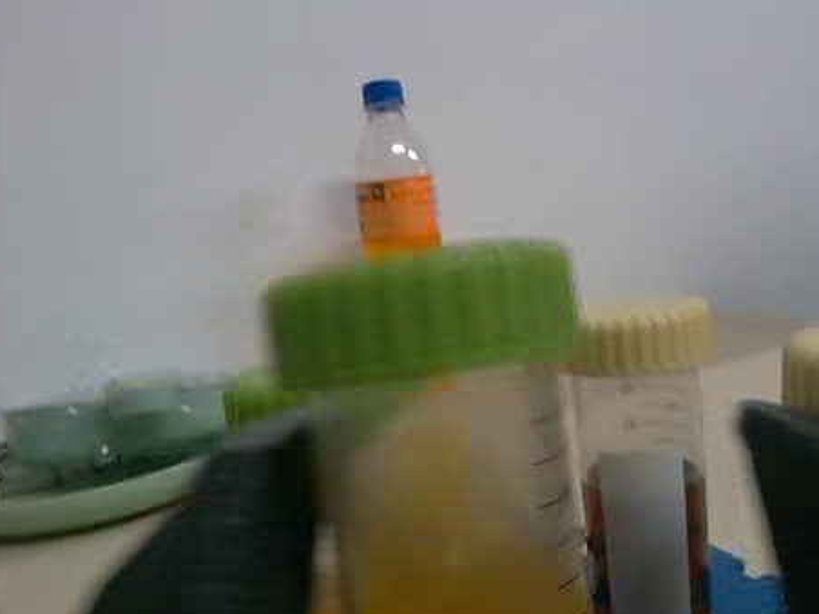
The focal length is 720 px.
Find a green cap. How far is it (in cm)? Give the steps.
Pixel: (490, 303)
Endpoints: (270, 332), (574, 295)
Apparent size = √((574 - 270)² + (332 - 295)²) = 306 px
Physical size ≈ 3.6 cm
Depth = focal length × physical size / apparent size = 720 × 3.6 / 306 = 8.5 cm
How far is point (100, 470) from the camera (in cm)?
43.2
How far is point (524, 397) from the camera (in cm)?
8.4
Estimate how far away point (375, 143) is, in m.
0.560
